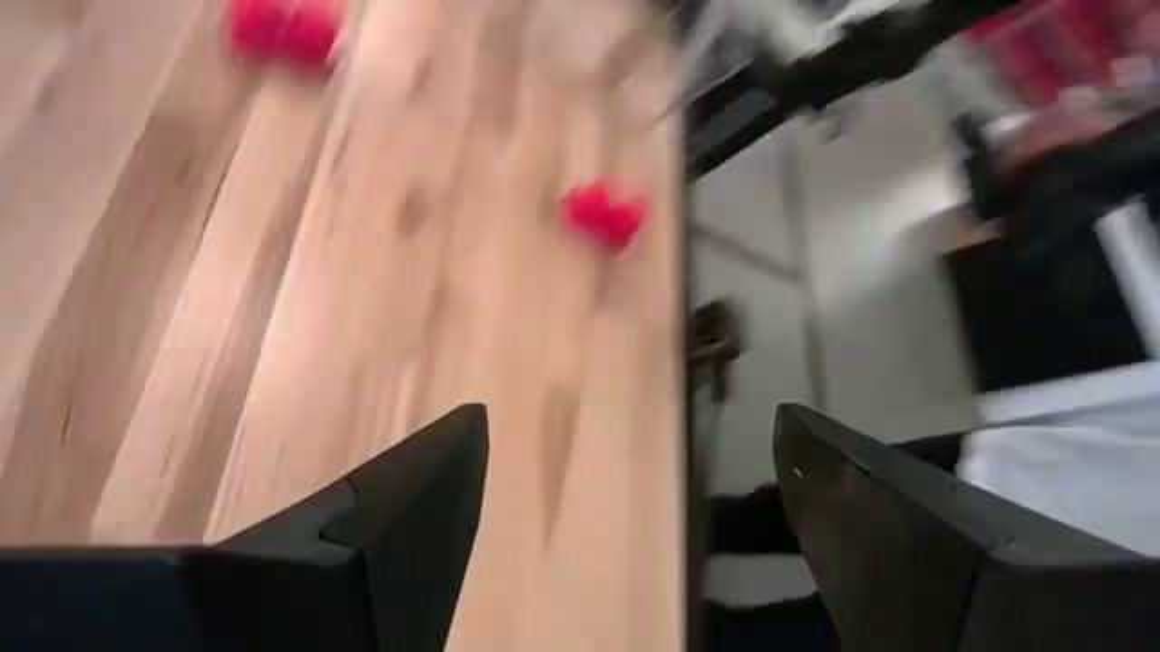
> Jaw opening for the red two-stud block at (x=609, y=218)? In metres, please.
0.038 m
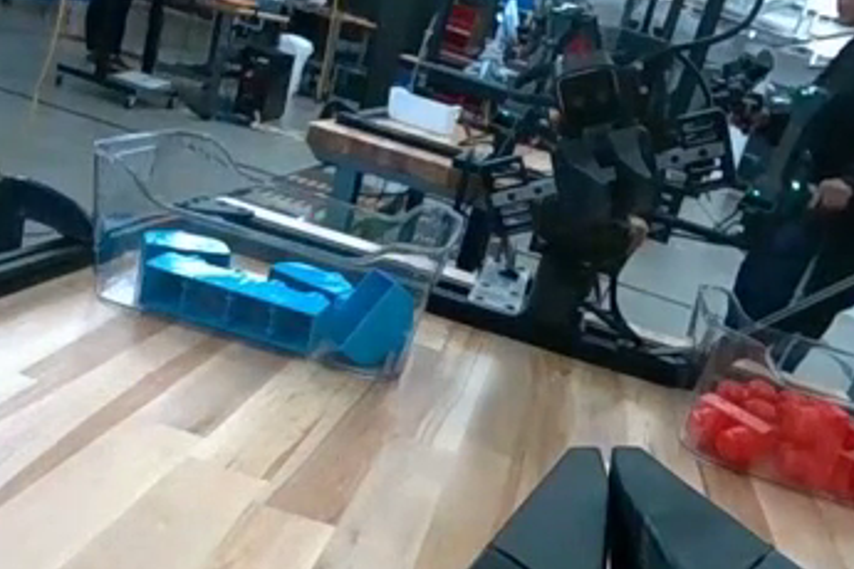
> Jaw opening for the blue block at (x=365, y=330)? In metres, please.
0.067 m
